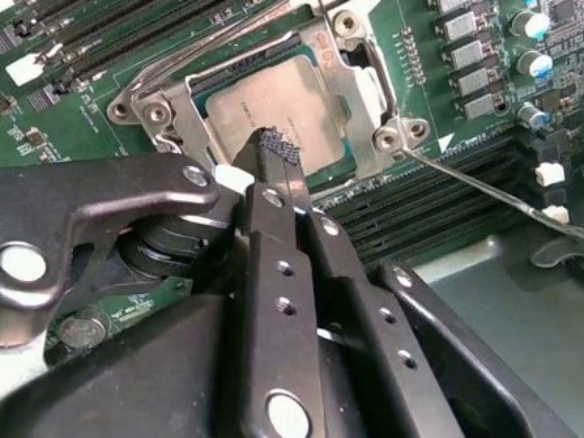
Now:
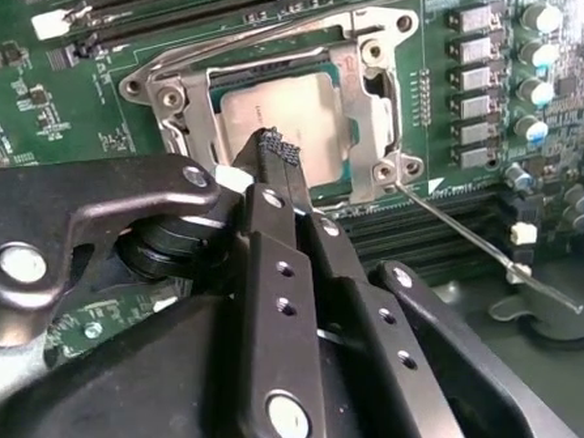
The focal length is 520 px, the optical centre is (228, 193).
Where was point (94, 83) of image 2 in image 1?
[83, 114]
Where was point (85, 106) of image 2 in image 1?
[80, 138]
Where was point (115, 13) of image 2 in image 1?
[86, 44]
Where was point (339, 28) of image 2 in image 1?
[307, 7]
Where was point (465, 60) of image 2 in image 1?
[445, 10]
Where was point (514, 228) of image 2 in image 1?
[538, 170]
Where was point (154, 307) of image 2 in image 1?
hidden
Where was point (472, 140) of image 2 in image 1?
[472, 89]
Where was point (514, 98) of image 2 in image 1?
[509, 36]
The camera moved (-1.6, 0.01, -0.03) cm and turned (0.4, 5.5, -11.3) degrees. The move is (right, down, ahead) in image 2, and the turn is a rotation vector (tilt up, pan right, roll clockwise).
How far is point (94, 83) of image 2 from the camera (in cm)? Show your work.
Match in image 1: (83, 114)
Lens distortion: small
Corrected for the turn = (83, 114) rotated by (-0.4, -5.5, 11.3) degrees = (47, 83)
Disparity in x = 47 - 94 = -47 px
Pixels from centre = 47 - 228 = -181 px
Depth = (focal length × move right - pixels from centre × move ahead) / disparity = (520 × (-1.6) - (-181) × (-0.03)) / (-47) = (-832 - 5.43) / (-47) = -837.43 / (-47) = 17.8 cm
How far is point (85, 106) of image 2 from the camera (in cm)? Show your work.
Match in image 1: (80, 138)
Lens distortion: small
Corrected for the turn = (80, 138) rotated by (-0.4, -5.5, 11.3) degrees = (39, 106)
Disparity in x = 39 - 85 = -46 px
Pixels from centre = 39 - 228 = -189 px
Depth = (focal length × move right - pixels from centre × move ahead) / disparity = (520 × (-1.6) - (-189) × (-0.03)) / (-46) = (-832 - 5.67) / (-46) = -837.67 / (-46) = 18.2 cm
